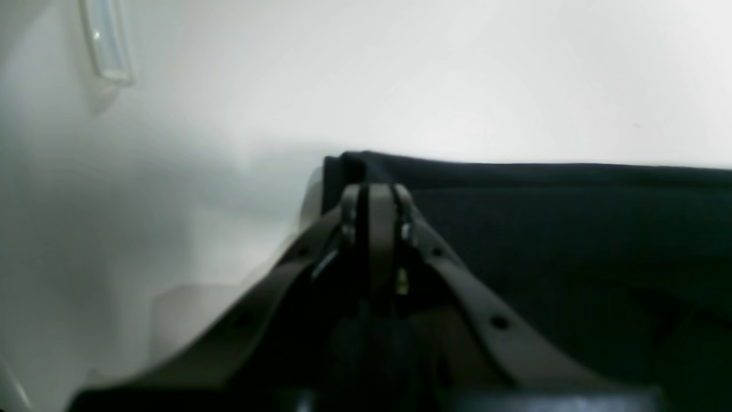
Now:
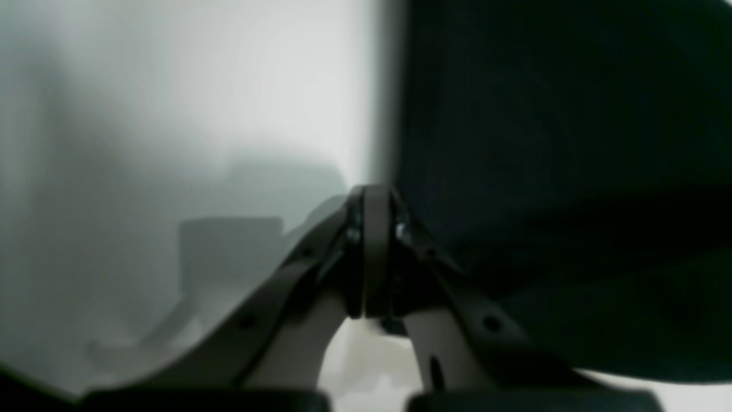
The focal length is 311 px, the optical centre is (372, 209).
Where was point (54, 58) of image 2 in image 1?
[118, 167]
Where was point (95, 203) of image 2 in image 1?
[141, 271]
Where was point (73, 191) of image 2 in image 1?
[124, 263]
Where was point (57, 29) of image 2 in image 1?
[122, 148]
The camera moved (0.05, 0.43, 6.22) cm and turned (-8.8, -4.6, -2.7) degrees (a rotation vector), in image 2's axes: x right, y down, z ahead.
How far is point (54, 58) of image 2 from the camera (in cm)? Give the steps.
Same point in image 1: (118, 167)
Lens distortion: too large to triangulate
Estimated depth: about 13.3 cm
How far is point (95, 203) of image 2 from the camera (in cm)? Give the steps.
Same point in image 1: (141, 271)
Lens distortion: small
Without the rotation = (141, 271) rotated by (8.8, 4.6, 2.7) degrees = (179, 211)
Shift in x = 179 - 95 = 84 px
Pixels from centre = 179 - 372 = -193 px
Depth = (focal length * move right - pixels from centre * move ahead) / shift = (311 * 0.05 - (-193) * 6.22) / 84 = (15.55 - (-1200.46)) / 84 = 1216.01 / 84 = 14.5 cm
